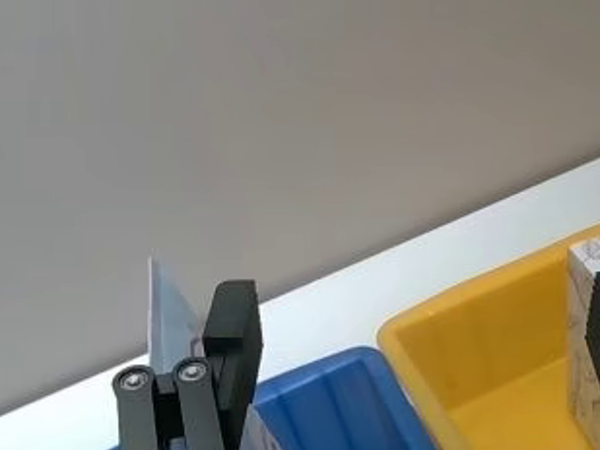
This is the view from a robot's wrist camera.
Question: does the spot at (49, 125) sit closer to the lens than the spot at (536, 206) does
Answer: yes

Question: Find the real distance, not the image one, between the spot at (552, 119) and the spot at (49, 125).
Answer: 35.1 cm

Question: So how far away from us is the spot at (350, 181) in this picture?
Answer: 53.6 cm

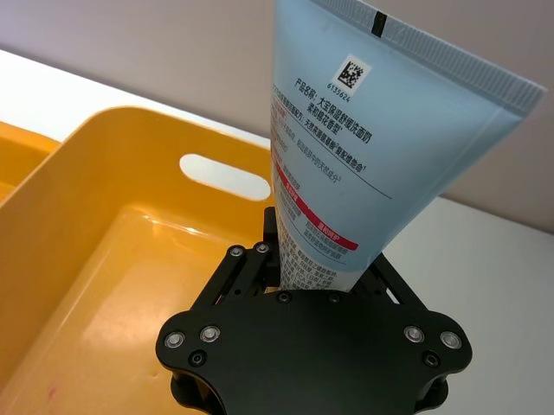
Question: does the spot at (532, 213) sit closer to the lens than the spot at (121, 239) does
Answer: no

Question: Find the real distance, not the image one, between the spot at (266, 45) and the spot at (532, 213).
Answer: 35.6 cm

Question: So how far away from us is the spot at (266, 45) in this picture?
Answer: 33.5 cm

